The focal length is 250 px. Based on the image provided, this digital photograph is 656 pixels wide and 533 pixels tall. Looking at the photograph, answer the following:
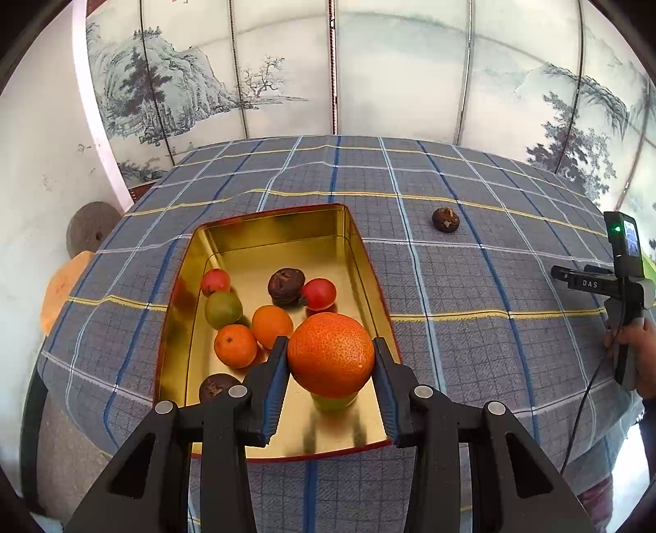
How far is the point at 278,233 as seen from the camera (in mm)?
285

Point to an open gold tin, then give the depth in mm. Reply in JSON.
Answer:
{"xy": [283, 230], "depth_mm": 282}

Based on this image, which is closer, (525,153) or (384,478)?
(384,478)

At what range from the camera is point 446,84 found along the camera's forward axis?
640mm

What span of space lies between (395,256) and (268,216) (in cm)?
14.9

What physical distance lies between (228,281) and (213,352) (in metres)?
0.07

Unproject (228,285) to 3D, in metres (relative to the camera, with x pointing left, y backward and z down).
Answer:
(0.099, -0.236, 0.008)

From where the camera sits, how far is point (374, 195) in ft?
1.21

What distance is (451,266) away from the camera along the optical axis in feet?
0.88

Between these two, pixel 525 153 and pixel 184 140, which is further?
pixel 184 140

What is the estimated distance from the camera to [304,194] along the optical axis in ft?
1.22

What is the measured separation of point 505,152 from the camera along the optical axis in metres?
0.74

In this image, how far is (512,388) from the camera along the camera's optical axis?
16.3 centimetres

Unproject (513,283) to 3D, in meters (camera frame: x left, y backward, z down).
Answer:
(-0.224, -0.247, 0.008)

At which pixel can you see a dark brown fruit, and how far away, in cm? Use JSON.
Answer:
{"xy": [286, 285], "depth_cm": 23.0}

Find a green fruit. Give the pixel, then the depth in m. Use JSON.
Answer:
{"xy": [222, 308], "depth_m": 0.202}

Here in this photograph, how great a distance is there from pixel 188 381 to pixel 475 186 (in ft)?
1.75

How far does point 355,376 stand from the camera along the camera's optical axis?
9.0 cm

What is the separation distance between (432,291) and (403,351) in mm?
77

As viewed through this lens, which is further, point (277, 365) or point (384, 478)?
point (384, 478)
